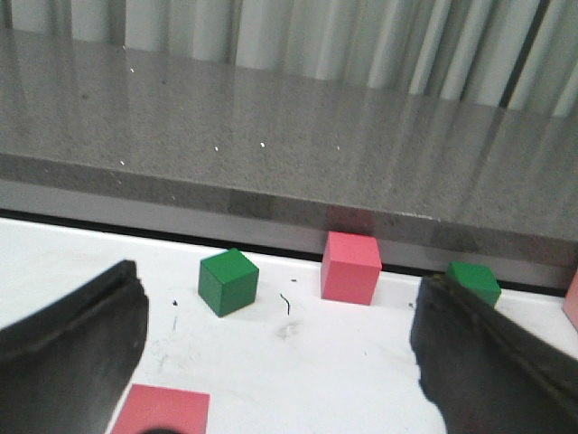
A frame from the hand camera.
<question>I wonder if the spot at pixel (404, 319) is further away from the camera than the spot at pixel (428, 73).</question>
<answer>Nope.</answer>
<question>Determine the distance from the spot at pixel (404, 319) to the spot at pixel (123, 102). In centimeters, please. Reply in plain English.</question>
<answer>The direct distance between the spot at pixel (404, 319) and the spot at pixel (123, 102) works out to 56.4 cm.</answer>
<question>What's the depth of the spot at pixel (486, 61) in this frame in centimeters? Reply in plain English.</question>
<answer>From where the picture was taken, the spot at pixel (486, 61) is about 110.6 cm away.</answer>
